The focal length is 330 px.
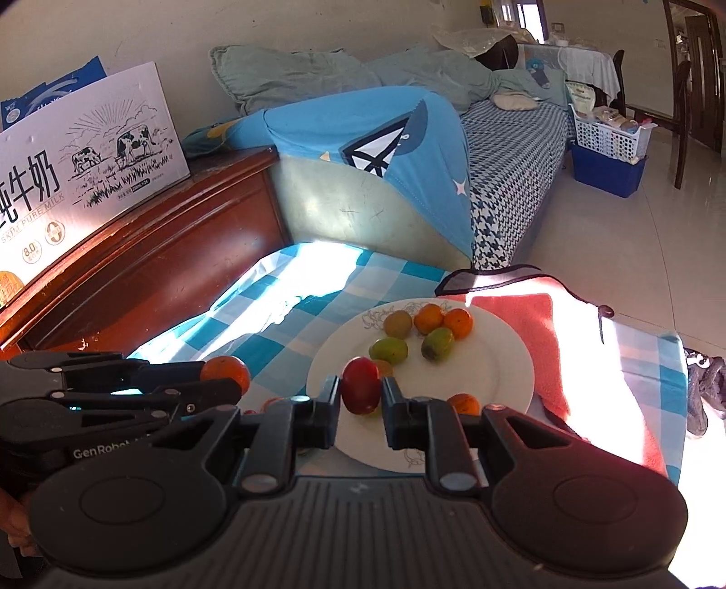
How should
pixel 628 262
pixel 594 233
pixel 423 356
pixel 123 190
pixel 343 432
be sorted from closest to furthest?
pixel 343 432 < pixel 423 356 < pixel 123 190 < pixel 628 262 < pixel 594 233

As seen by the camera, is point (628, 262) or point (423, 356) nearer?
point (423, 356)

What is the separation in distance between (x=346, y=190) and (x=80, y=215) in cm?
37.3

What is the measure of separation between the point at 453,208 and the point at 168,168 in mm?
401

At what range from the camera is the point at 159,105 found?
362mm

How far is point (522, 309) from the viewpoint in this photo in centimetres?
31.5

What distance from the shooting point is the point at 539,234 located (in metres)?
1.075

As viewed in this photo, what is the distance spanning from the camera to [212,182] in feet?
1.355

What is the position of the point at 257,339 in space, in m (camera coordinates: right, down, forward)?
(-0.120, 0.041, 0.389)

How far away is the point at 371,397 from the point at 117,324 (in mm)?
387

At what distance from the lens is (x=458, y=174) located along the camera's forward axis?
0.370m

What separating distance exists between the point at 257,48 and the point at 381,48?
68.8 cm

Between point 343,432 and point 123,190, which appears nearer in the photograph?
point 343,432

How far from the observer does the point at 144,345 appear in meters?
0.393

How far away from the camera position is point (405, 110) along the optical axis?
339mm

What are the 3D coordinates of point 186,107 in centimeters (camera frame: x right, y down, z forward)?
(-41.6, -47.7, 63.8)

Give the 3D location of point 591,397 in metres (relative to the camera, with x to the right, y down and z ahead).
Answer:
(0.182, 0.073, 0.211)

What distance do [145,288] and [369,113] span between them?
0.364 meters

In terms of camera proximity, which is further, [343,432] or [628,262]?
[628,262]

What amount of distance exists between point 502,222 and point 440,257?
0.164 m

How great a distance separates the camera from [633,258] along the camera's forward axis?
34.11 inches

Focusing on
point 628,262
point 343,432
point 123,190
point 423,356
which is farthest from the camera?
point 628,262

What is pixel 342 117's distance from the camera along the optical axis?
15.26 inches
